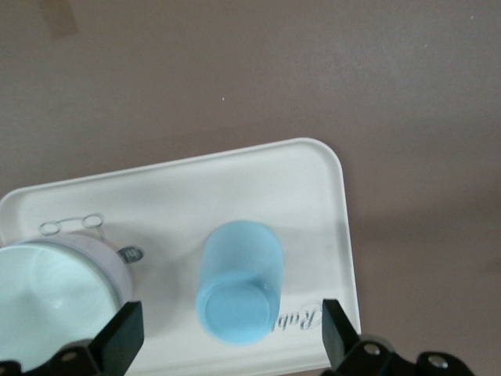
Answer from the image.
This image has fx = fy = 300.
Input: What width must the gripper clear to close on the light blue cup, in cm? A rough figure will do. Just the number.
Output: 6
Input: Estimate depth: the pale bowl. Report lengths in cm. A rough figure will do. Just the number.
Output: 27
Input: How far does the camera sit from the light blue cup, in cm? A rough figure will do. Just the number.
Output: 19
